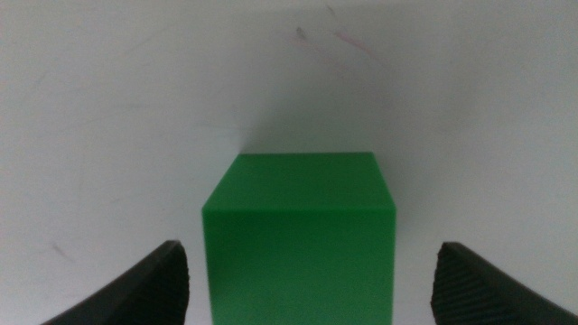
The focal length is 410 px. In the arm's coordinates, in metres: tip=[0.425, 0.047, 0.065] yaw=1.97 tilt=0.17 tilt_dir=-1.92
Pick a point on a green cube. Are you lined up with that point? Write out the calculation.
Green cube: pixel (299, 236)
Going straight down, the gripper lands at: (311, 270)
Gap right in the picture ≈ -0.003 m
Gap up in the picture ≈ 0.011 m
Picture right, in the arm's axes = (cos(yaw), sin(yaw)) = (cos(1.97), sin(1.97)) = (-0.389, 0.921)
Picture up, in the arm's axes = (-sin(yaw), cos(yaw)) = (-0.921, -0.389)
Move = gap right × picture right + gap up × picture up = -0.003 × (-0.389, 0.921) + 0.011 × (-0.921, -0.389) = (-0.009, -0.007) m
Goal = tip + move = (0.425, 0.047) + (-0.009, -0.007) = (0.416, 0.040) m
Distance to move = √((-0.009)² + (-0.007)²) = 0.011 m
Lined up (within 0.02 m)? 0.011 < 0.02, so yes
